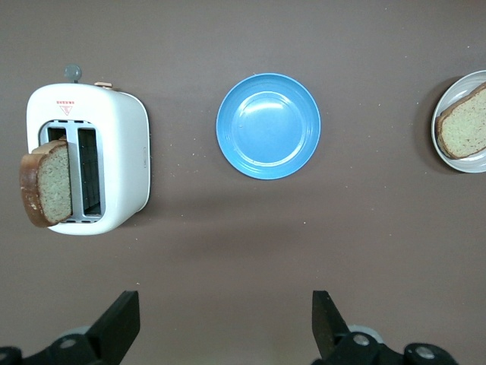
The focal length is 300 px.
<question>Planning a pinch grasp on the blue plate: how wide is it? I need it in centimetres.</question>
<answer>roughly 19.7cm</answer>
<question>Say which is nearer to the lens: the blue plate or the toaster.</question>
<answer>the toaster</answer>
